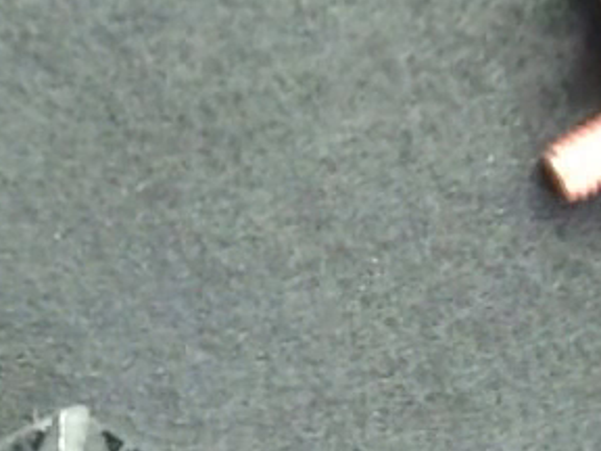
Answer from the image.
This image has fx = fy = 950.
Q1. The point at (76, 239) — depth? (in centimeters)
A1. 15.9

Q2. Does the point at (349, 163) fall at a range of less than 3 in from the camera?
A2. Nope

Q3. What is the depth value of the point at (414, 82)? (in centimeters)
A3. 17.5

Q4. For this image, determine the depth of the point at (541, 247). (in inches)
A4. 7.1

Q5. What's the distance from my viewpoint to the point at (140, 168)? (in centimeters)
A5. 16.3

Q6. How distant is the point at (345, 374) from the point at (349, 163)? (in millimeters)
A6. 37

